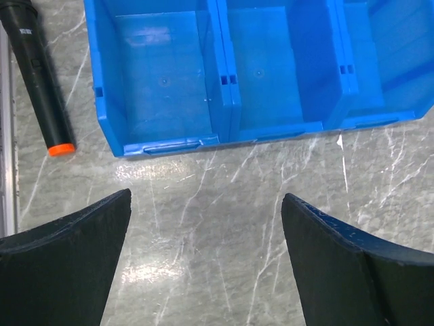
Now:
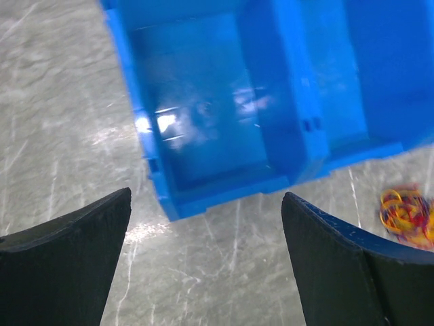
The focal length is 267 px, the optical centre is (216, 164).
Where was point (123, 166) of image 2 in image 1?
[167, 237]
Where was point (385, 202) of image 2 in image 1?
hidden
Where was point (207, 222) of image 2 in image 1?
[227, 295]
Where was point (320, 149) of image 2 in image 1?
hidden
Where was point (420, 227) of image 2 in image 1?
out of view
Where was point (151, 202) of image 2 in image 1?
[184, 271]
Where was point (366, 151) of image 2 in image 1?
hidden
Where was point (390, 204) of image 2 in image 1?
hidden
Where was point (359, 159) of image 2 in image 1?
hidden
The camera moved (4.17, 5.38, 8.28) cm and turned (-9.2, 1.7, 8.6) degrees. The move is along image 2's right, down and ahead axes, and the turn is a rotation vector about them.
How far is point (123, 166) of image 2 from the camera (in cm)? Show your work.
Same point in image 1: (167, 237)
Lens distortion: small
Corrected for the turn = (167, 237) rotated by (9.2, -1.7, -8.6) degrees = (169, 200)
Shift in x = 169 - 123 = 46 px
Pixels from centre = 169 - 216 = -47 px
Depth = (focal length * move right - pixels from centre * move ahead) / shift = (267 * 4.17 - (-47) * 8.28) / 46 = (1113.39 - (-389.16)) / 46 = 1502.55 / 46 = 32.7 cm
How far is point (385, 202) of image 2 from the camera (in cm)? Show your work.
Same point in image 1: hidden, so can't triangulate
Depth: about 37.1 cm
